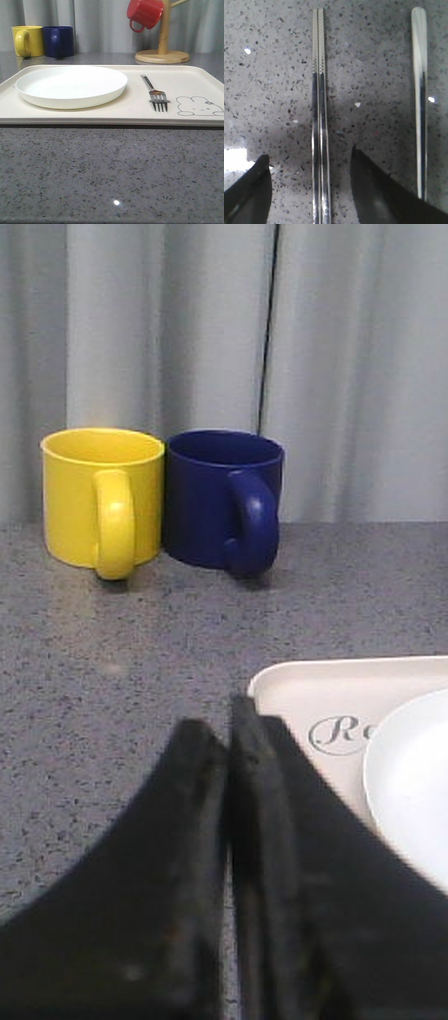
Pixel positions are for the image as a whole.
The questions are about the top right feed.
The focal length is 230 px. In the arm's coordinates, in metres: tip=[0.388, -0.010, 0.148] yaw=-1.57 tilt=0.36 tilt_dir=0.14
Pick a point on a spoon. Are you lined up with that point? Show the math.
Spoon: pixel (420, 93)
Spot straight below the gripper: (314, 155)
Gap right in the image ≈ 0.066 m
Gap up in the image ≈ 0.040 m
Image right, in the arm's axes = (cos(yaw), sin(yaw)) = (cos(-1.57), sin(-1.57)) = (0.001, -1.000)
Image up, in the arm's axes = (-sin(yaw), cos(yaw)) = (1.000, 0.001)
Move = gap right · image right + gap up · image up = 0.066 · (0.001, -1.000) + 0.040 · (1.000, 0.001) = (0.040, -0.066) m
Goal = tip + move = (0.388, -0.010) + (0.040, -0.066) = (0.428, -0.076) m
Distance to move = √(0.040² + (-0.066)²) = 0.077 m
Lined up (within 0.02 m)? 0.077 ≥ 0.02, so no
